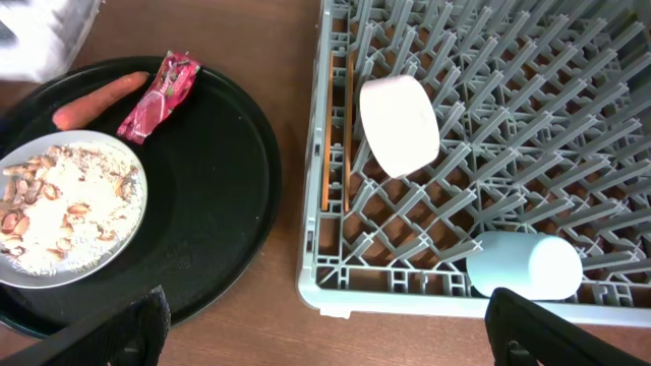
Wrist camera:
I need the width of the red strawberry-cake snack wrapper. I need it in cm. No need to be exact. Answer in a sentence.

It measures about 4 cm.

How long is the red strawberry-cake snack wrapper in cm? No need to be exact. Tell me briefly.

14 cm, roughly.

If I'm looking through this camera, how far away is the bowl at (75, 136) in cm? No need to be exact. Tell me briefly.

41 cm or so.

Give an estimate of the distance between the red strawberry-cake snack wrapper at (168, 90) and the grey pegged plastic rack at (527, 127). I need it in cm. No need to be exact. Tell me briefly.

Best guess: 47 cm.

